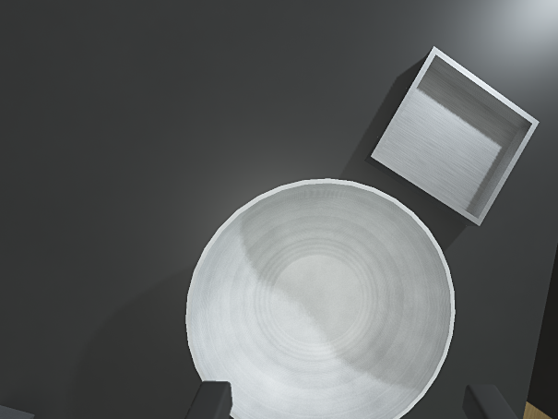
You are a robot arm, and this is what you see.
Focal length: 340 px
Query: From the gripper's perspective, how far above or below its aim is the tray at <452, 138>?
Result: 0.077 meters up.
Query: Please tell me how far I should go up or down in the tool frame to center on point <501, 77>.
Result: Jog 0.128 meters up.
Query: Is the tray at <452, 138> on the left or right of the gripper as seen in the photo?
Result: Hmm, right.
Query: Are my fingertips within 0.42 meters of the bowl at <321, 312>?
Result: yes
Query: What's the approach-axis offset to the tray at <452, 138> from the fingertips?
Result: 0.225 meters in the pointing direction.
